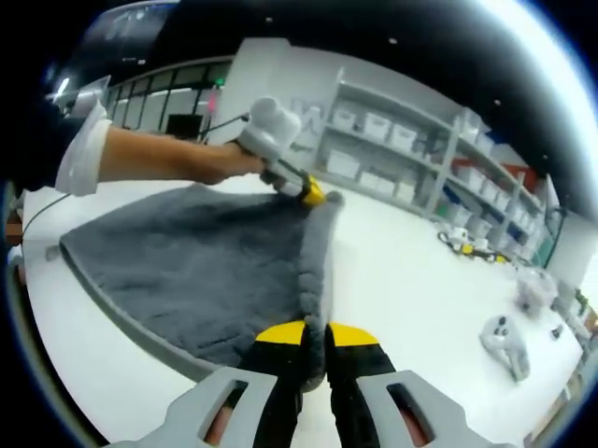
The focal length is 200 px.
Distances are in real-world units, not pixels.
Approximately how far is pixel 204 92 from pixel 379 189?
3.69 meters

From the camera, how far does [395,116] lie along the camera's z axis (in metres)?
2.23

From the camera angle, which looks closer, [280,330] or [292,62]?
[280,330]

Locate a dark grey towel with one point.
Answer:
(206, 272)

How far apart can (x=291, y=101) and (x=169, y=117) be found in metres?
2.50

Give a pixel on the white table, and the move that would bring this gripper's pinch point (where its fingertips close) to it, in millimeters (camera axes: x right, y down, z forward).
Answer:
[411,280], offset (167, 31, 185)

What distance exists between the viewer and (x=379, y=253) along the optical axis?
1.260ft

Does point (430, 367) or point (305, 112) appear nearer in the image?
point (430, 367)

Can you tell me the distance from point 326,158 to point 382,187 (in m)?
0.80

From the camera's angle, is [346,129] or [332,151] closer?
[346,129]

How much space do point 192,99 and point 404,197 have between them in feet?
13.99

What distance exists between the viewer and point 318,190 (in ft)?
1.08

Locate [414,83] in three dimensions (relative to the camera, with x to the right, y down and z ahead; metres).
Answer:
(1.542, -2.226, 2.037)

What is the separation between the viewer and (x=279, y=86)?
2270 millimetres

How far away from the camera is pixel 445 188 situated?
2486mm

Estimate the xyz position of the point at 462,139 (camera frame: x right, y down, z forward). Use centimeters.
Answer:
(188.7, -115.3, 172.5)

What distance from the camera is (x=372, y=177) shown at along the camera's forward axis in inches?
91.61

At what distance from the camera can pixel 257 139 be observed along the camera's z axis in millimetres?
222

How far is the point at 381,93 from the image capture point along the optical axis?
5.569 ft
